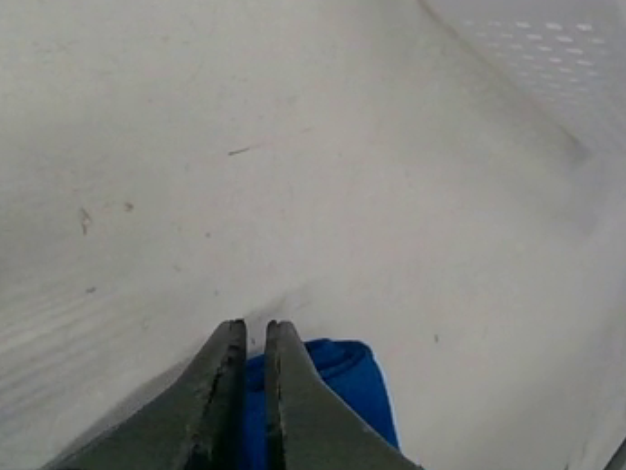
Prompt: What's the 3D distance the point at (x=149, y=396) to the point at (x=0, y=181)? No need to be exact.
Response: ~8cm

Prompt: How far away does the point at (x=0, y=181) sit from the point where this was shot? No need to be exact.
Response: ~18cm

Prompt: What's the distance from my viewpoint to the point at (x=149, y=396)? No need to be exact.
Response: ~22cm

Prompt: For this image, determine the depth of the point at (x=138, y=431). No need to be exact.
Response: ~9cm

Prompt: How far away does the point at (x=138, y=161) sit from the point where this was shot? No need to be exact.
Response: ~21cm

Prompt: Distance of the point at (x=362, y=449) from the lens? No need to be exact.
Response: ~8cm

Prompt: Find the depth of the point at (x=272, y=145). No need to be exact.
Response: ~25cm

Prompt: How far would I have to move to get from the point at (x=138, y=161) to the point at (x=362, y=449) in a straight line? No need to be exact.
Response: ~15cm

